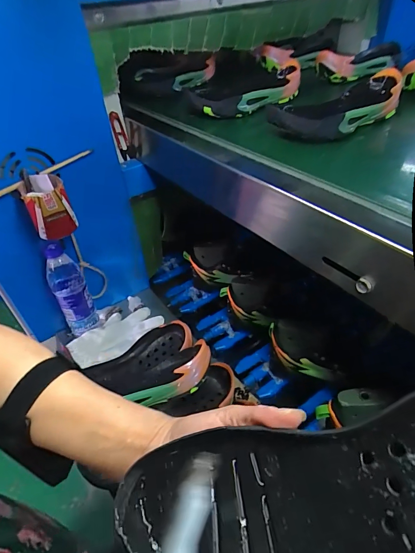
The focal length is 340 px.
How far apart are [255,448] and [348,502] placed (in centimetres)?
6.0

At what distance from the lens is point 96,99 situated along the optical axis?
584mm

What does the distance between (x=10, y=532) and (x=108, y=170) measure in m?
0.558

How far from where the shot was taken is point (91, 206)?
2.178 feet

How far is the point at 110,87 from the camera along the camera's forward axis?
23.61 inches

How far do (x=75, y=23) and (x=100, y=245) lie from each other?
0.378 metres

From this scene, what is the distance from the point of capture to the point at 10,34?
49.6cm

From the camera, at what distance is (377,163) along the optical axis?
0.746m

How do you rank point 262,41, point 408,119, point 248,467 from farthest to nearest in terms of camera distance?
point 262,41
point 408,119
point 248,467

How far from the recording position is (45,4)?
1.487ft

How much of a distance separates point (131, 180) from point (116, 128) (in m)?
0.099

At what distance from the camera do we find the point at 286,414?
8.35 inches

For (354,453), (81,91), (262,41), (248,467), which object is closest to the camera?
(354,453)

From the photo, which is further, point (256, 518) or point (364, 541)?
point (256, 518)

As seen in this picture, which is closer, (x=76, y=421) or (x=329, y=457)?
(x=329, y=457)

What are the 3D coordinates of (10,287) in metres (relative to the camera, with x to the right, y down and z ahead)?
(-0.376, 0.021, 0.646)

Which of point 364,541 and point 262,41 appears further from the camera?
point 262,41

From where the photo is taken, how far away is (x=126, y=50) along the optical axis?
59.5 cm

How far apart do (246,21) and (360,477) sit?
77.2 cm

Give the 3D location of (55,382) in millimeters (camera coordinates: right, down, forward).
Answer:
(-124, 87, 276)

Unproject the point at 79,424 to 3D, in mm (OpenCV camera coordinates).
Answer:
(-99, 114, 261)

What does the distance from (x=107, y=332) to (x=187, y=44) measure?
584mm

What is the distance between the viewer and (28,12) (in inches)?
18.34
